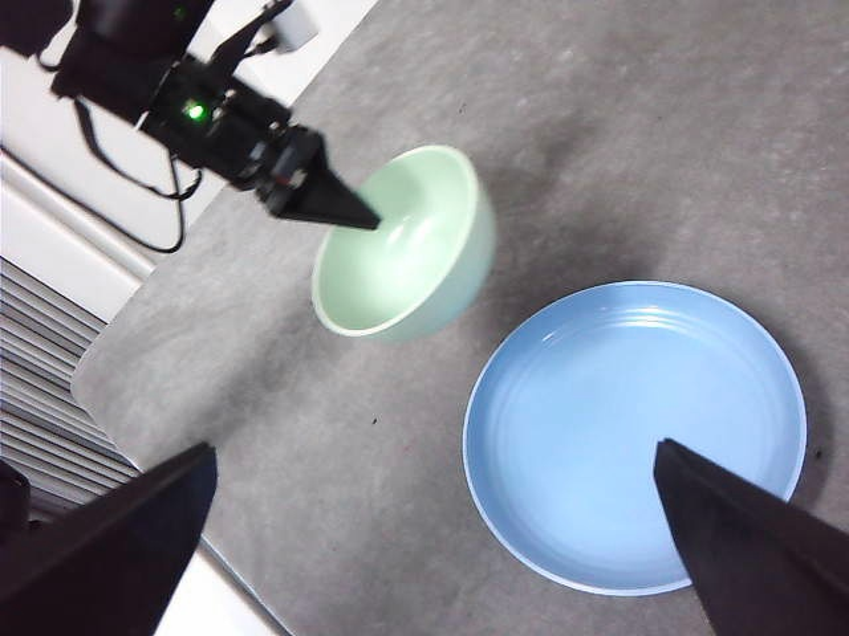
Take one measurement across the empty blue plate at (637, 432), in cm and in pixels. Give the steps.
Actual size ≈ 19.5 cm
Edges: (503, 544), (756, 322)
Size in pixels = √((756 − 503)² + (544 − 322)²) = 337 px
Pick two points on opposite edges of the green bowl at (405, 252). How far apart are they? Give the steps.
Actual size ≈ 13.3 cm
Edges: (351, 335), (472, 164)
Size in pixels = √((472 − 351)² + (335 − 164)²) = 209 px
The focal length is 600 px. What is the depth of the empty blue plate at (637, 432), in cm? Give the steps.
Distance = focal length × actual size ÷ size in pixels = 600 × 19.5 ÷ 337 = 34.7 cm
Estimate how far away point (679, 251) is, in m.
0.429
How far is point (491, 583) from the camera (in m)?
0.365
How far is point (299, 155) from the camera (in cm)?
37.5
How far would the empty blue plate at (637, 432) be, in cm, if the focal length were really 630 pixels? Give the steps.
Distance = focal length × actual size ÷ size in pixels = 630 × 19.5 ÷ 337 = 36.5 cm
